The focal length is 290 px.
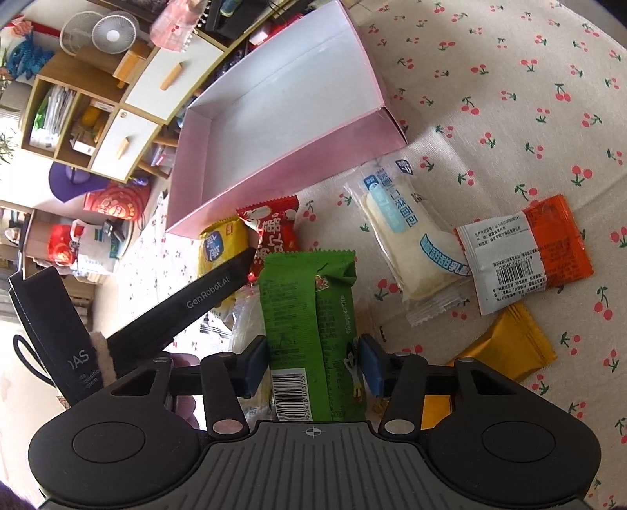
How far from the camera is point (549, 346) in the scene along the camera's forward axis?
112 mm

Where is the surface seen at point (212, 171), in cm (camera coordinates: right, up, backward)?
(-12.6, 12.2, -33.1)

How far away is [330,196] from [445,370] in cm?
16.8

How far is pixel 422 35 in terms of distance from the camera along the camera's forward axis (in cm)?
19.1

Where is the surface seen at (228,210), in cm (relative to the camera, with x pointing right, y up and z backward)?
(-8.0, 5.5, -25.8)

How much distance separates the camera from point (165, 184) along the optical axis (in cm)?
123.4

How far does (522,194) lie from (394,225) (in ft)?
0.274

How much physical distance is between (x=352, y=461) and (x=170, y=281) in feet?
1.208

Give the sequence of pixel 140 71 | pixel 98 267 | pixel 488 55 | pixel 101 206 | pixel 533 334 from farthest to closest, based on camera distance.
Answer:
pixel 98 267 → pixel 101 206 → pixel 140 71 → pixel 488 55 → pixel 533 334

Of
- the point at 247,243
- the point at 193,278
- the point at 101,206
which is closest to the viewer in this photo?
the point at 247,243

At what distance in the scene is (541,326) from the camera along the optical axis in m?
0.121

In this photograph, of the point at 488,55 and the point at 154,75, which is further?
the point at 154,75

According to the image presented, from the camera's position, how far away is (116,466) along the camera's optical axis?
0.120ft

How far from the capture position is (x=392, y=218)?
16.5cm

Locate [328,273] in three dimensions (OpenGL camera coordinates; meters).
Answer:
(0.007, -0.001, -0.151)

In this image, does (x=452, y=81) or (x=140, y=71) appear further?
(x=140, y=71)

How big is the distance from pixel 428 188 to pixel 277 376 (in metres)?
0.146

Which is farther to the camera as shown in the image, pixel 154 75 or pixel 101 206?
pixel 101 206

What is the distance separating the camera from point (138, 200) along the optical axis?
1.314 meters

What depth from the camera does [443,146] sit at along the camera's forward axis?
0.564 feet

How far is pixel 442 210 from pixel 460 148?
4.6 centimetres

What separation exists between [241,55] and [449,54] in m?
0.918

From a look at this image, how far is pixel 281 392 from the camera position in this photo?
0.461 ft
